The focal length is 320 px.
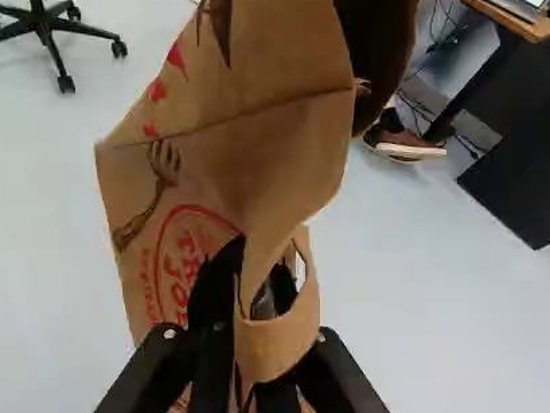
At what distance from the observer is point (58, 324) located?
83.0 cm

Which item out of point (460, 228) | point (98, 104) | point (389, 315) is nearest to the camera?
point (389, 315)

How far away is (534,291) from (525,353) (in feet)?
1.06

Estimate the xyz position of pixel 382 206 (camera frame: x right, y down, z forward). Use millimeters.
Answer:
(473, -1, 1482)

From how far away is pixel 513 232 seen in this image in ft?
5.41

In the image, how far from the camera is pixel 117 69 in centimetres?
148.4

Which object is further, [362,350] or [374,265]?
[374,265]

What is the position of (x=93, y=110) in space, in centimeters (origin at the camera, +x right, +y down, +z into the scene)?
(-77.9, -41.0, 129.3)

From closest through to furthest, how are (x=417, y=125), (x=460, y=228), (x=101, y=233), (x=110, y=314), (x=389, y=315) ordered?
(x=110, y=314)
(x=101, y=233)
(x=389, y=315)
(x=460, y=228)
(x=417, y=125)

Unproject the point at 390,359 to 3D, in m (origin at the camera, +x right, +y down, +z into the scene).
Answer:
(0.366, 0.490, 1.077)

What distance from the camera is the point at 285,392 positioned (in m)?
0.10

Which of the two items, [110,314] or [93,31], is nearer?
[110,314]

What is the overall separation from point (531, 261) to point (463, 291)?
0.49 metres

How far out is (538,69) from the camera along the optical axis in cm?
172.1

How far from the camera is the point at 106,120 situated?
4.214 ft

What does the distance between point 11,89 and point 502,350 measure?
2.16 metres

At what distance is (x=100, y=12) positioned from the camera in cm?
172.7

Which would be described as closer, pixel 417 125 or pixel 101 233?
pixel 101 233

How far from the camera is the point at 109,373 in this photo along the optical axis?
810mm

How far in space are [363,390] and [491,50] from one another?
212.7 centimetres

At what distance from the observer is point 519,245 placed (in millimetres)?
1604

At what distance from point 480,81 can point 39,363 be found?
6.473 feet

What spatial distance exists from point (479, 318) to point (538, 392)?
0.901 feet
